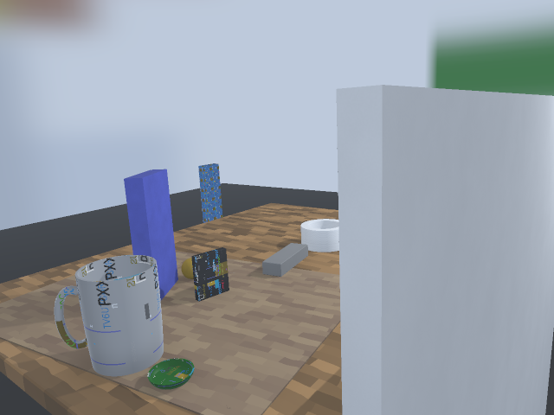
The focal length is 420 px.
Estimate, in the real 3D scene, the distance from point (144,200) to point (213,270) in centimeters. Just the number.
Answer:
16.2
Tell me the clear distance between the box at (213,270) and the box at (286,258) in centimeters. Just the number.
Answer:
8.9
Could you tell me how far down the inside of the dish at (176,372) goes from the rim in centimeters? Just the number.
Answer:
0.7
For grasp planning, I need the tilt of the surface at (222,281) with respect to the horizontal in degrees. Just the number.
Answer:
90
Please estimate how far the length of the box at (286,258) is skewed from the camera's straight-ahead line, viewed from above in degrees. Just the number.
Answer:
28
